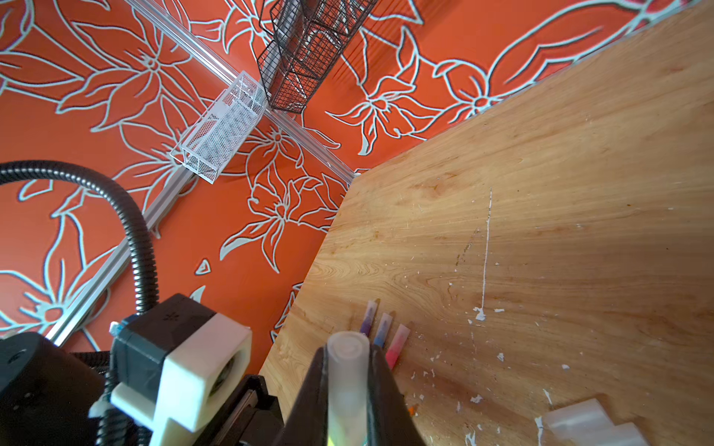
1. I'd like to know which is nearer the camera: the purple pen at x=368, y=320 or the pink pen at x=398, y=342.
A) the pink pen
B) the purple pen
A
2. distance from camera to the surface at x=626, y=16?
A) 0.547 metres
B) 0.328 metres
B
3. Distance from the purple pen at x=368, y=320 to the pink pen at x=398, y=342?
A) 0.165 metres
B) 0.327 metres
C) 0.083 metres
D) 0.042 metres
C
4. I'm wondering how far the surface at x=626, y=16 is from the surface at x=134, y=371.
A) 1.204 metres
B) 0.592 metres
B
